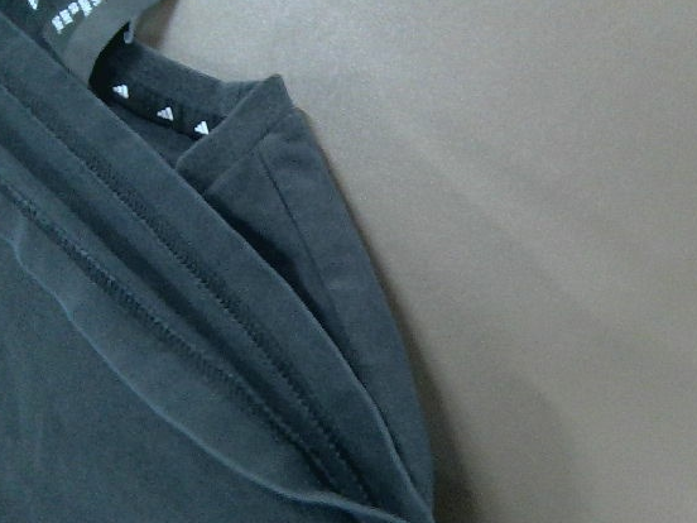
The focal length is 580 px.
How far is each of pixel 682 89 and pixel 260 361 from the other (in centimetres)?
16.3

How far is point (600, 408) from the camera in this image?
0.184m

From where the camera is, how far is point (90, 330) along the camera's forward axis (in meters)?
0.215

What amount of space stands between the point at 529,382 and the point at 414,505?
5.4 cm

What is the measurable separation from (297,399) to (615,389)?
0.333ft

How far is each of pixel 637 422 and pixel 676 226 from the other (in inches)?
2.47

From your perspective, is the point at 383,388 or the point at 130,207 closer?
the point at 383,388

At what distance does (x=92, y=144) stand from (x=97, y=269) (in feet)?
0.152

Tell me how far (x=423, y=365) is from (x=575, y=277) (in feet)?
0.188

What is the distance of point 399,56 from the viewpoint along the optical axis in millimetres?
207

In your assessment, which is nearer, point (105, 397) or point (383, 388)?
point (383, 388)

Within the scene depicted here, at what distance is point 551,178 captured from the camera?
0.192 metres

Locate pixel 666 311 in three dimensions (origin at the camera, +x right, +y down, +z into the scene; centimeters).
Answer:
(9.9, 1.6, 18.2)

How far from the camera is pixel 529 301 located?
19.1 centimetres

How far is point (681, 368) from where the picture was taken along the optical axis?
0.590 ft

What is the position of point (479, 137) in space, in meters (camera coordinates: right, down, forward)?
(0.044, -0.042, 0.199)

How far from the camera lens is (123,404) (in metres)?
0.215

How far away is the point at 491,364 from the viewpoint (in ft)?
0.632

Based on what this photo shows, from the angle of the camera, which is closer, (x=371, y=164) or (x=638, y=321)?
(x=638, y=321)

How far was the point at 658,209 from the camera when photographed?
18.5cm

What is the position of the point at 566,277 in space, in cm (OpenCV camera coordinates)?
(7.1, 0.5, 18.9)
